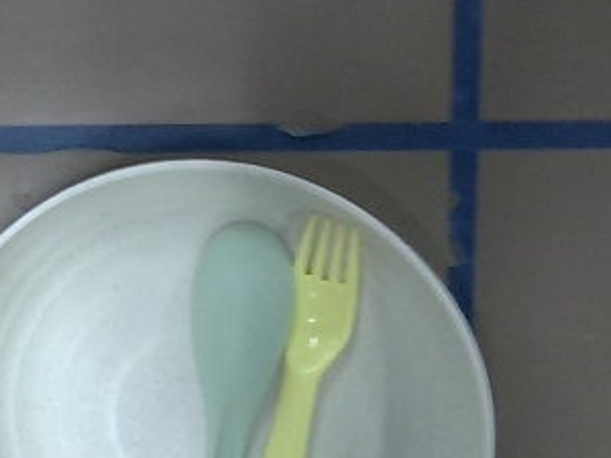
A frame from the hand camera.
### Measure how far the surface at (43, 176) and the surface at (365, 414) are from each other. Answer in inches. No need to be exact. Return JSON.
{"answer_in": 6}

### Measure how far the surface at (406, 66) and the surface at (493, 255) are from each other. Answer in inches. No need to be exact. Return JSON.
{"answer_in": 3}

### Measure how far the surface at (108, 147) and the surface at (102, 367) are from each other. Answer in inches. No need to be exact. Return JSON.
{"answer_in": 3}

